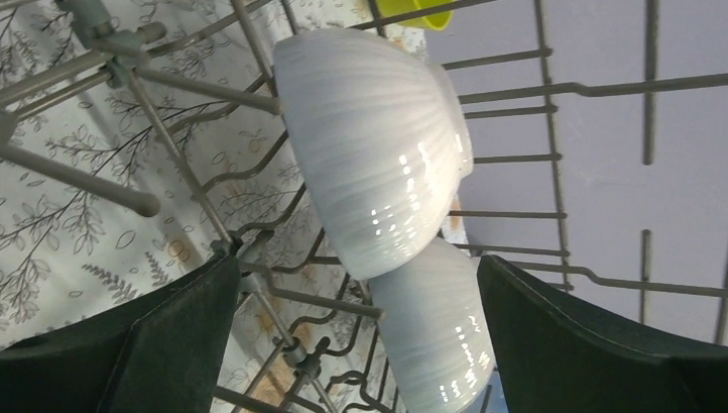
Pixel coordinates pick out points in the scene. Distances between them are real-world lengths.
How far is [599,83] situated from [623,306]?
1.253ft

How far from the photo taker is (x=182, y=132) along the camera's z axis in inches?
8.66

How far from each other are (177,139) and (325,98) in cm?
10.4

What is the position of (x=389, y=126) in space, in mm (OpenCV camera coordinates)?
(9, -29, 156)

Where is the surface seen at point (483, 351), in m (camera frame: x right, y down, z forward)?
(0.065, 0.079, 0.236)

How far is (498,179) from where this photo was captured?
0.622m

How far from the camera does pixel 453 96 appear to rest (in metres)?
0.184

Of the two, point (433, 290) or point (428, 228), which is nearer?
point (428, 228)

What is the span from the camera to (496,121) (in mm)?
564

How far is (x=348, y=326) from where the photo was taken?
357 mm

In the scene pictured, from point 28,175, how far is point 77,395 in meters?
0.136

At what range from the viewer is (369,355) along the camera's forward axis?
0.381 meters

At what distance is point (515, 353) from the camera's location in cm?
11.3

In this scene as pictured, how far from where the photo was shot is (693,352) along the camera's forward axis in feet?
0.195

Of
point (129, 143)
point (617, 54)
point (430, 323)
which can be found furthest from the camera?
point (617, 54)

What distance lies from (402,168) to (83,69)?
0.113m

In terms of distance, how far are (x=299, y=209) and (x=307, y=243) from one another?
2.6 cm

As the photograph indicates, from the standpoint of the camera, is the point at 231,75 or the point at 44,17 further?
the point at 231,75

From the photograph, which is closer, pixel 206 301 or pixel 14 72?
pixel 206 301

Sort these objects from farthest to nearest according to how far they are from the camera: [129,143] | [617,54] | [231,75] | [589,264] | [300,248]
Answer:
[589,264]
[617,54]
[300,248]
[231,75]
[129,143]

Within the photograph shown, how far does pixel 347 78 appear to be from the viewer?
0.512 feet

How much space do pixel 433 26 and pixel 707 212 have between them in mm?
431

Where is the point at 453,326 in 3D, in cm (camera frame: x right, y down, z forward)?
(4.6, 6.2, 22.3)
